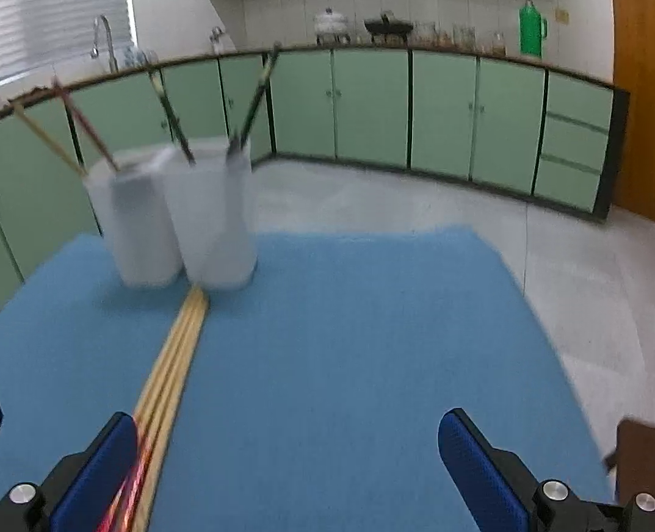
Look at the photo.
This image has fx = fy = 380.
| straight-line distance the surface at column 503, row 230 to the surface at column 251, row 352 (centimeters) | 156.8 |
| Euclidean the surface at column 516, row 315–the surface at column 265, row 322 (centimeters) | 21.2 |
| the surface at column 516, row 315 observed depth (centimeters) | 29.2 |
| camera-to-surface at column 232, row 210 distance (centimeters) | 28.8 |
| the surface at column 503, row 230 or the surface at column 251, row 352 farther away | surface at column 503, row 230 |
